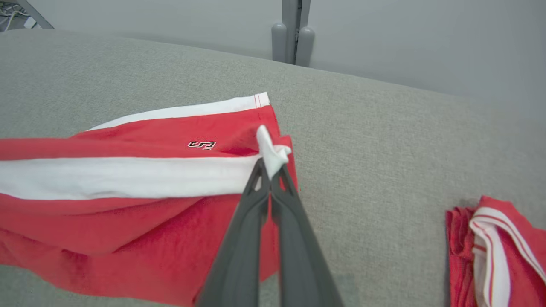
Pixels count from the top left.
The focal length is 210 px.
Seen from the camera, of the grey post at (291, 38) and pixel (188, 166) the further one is the grey post at (291, 38).
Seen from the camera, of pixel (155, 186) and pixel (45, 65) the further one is pixel (45, 65).
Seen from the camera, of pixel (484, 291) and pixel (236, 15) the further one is pixel (236, 15).
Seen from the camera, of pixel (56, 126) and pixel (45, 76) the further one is pixel (45, 76).
